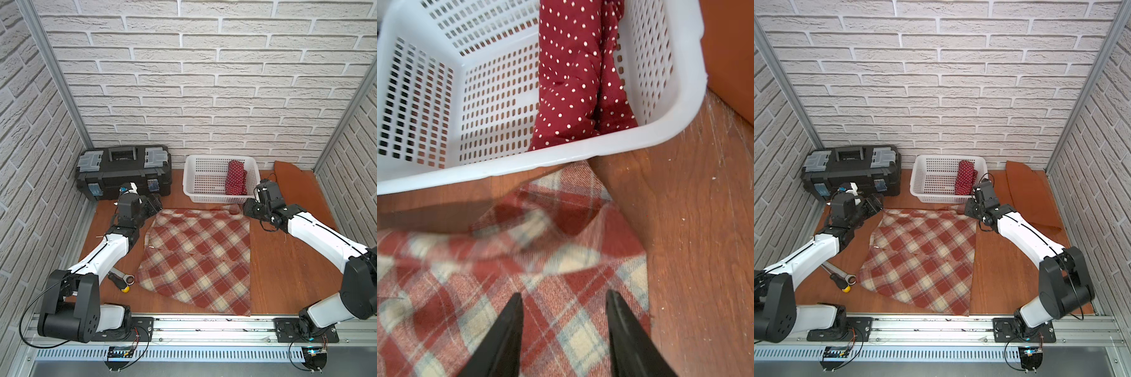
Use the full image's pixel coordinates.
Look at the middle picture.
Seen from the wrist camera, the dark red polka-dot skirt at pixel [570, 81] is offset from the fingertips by 0.3 centimetres to the left.
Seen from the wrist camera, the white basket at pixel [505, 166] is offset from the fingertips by 5.5 centimetres to the left.
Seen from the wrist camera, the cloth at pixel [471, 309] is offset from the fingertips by 13.0 centimetres to the left.
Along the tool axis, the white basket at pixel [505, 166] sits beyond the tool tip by 9.9 centimetres.
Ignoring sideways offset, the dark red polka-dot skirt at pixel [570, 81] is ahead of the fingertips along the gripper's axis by 17.8 centimetres.
